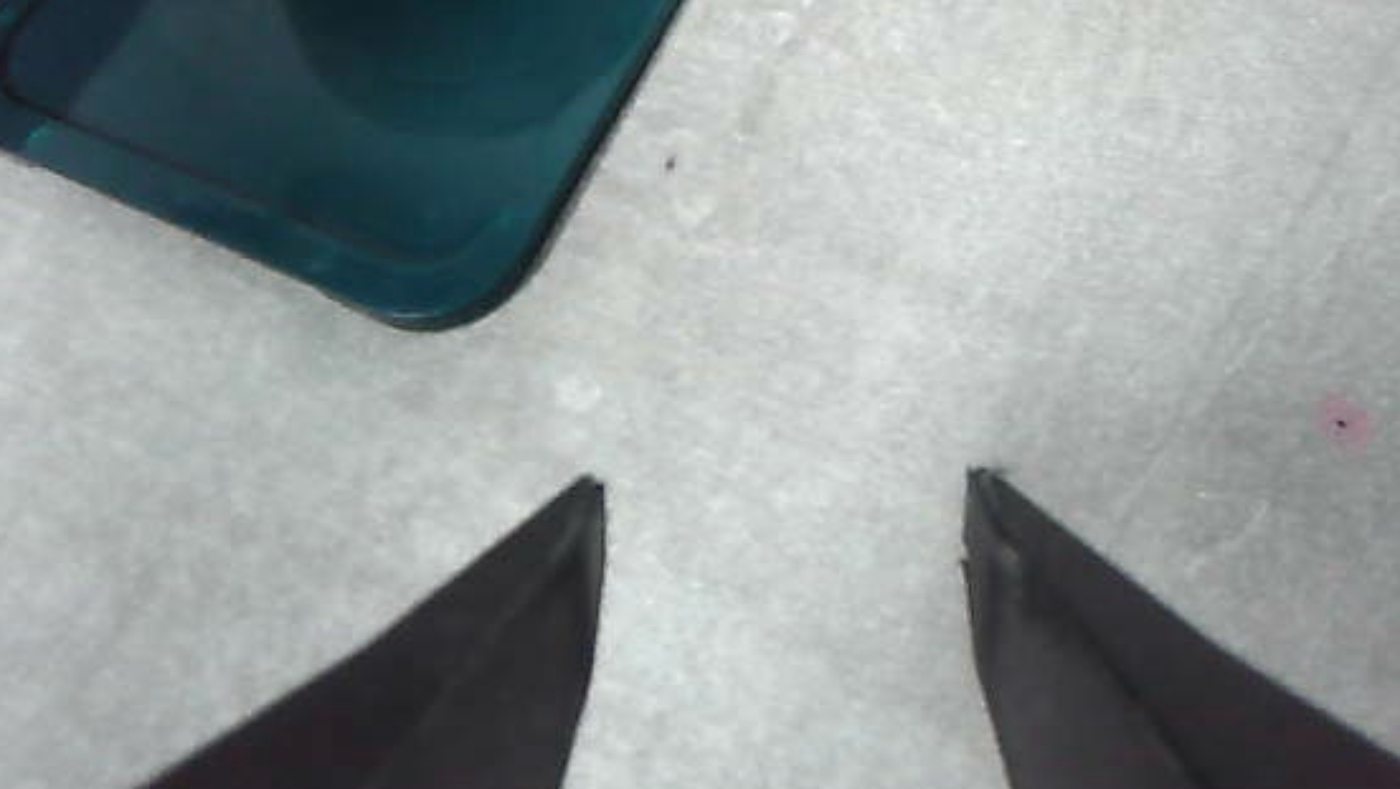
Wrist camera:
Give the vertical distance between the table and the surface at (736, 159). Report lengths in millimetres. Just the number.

0

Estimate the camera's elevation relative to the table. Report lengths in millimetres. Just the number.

244

